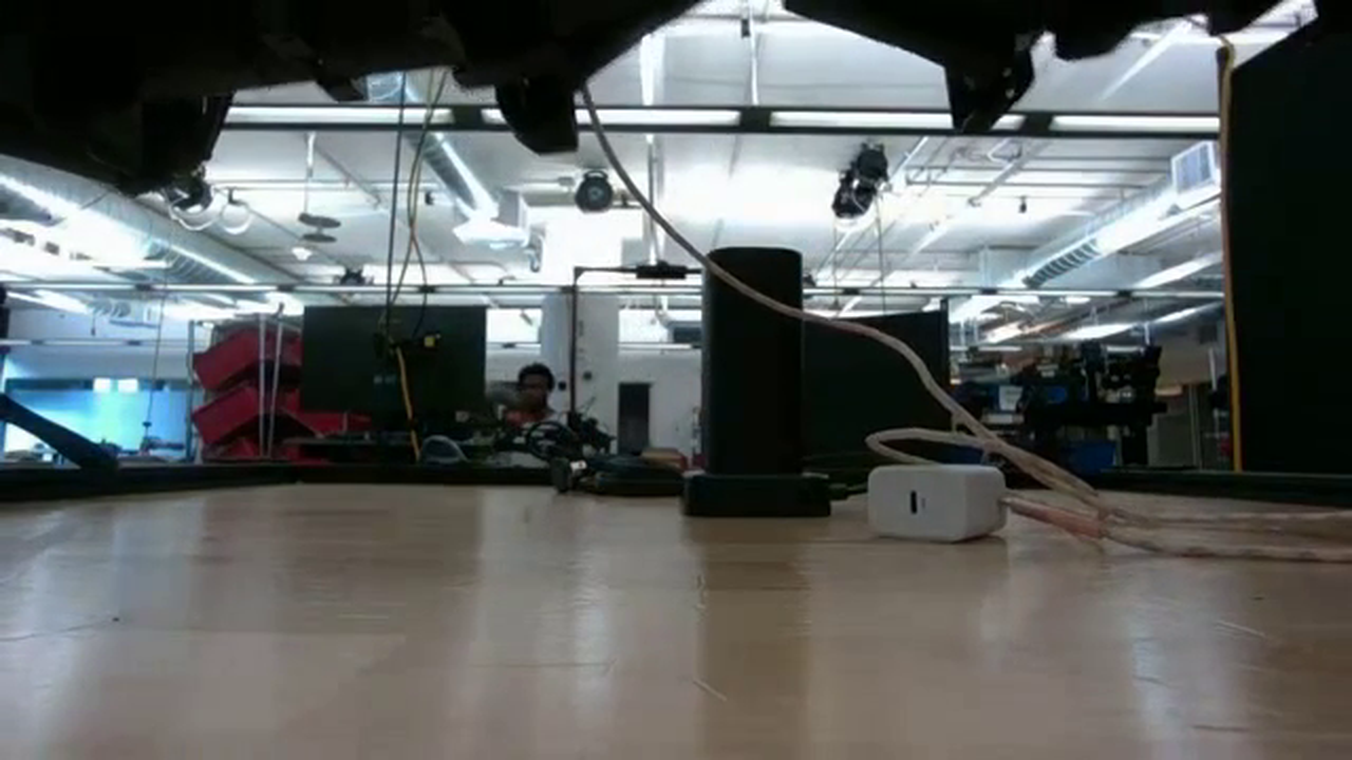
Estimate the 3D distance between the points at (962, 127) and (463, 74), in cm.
19.1
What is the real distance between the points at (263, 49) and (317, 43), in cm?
1.7
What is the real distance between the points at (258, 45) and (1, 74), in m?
0.068
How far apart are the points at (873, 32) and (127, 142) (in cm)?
23.1
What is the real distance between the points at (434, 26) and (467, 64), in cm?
2.4
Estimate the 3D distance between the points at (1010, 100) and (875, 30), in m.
0.074
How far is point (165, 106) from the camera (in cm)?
24.1
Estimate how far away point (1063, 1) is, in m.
0.183
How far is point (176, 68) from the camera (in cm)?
20.0
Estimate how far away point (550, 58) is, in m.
0.235
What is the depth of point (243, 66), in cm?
20.3
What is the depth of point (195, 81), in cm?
20.7
